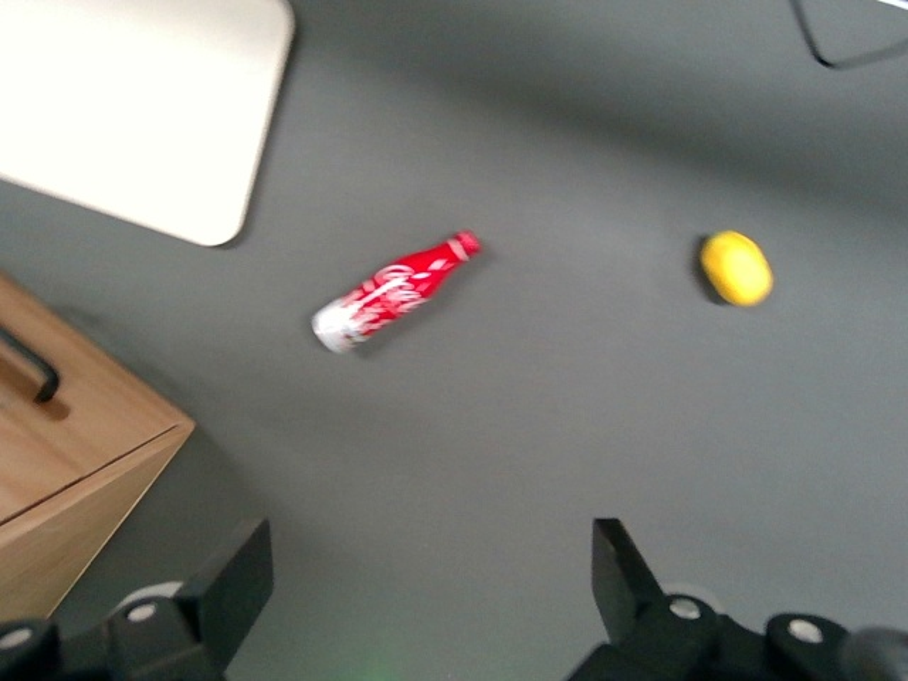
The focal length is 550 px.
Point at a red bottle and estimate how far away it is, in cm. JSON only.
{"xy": [393, 291], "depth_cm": 55.9}
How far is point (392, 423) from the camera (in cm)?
63.6
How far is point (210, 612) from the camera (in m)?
0.108
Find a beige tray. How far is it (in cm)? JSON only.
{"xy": [128, 100], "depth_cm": 57.4}
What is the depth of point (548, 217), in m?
0.590
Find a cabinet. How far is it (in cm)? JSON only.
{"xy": [71, 441], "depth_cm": 49.4}
